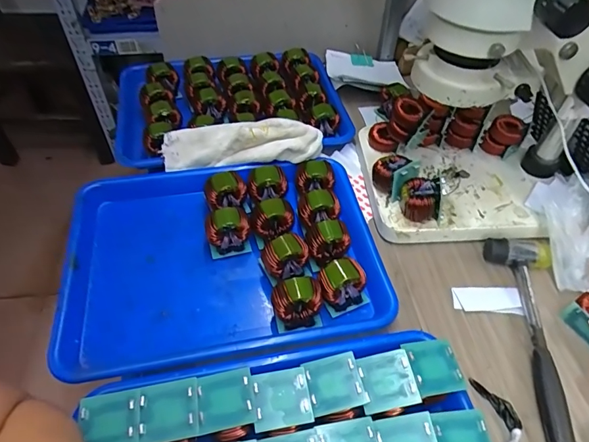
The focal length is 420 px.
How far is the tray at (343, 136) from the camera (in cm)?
63.0
